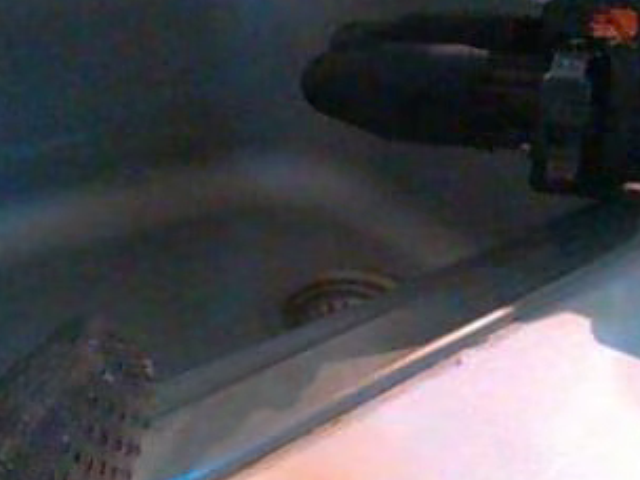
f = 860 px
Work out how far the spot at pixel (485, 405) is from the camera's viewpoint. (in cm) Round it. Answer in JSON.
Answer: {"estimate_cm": 19}
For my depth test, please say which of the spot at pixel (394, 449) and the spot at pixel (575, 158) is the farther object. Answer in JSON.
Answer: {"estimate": "spot at pixel (575, 158)"}
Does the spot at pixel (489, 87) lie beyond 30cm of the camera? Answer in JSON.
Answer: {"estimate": false}
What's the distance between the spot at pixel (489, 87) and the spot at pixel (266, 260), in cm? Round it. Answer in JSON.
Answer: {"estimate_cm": 33}
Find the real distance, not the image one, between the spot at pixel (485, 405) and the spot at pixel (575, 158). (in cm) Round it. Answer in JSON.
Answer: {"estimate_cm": 8}
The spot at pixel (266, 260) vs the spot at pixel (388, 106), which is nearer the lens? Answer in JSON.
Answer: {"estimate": "spot at pixel (388, 106)"}
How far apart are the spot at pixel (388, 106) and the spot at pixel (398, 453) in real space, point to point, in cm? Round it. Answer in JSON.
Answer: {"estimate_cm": 12}
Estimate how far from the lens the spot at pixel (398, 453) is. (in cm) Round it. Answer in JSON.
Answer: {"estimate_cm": 17}
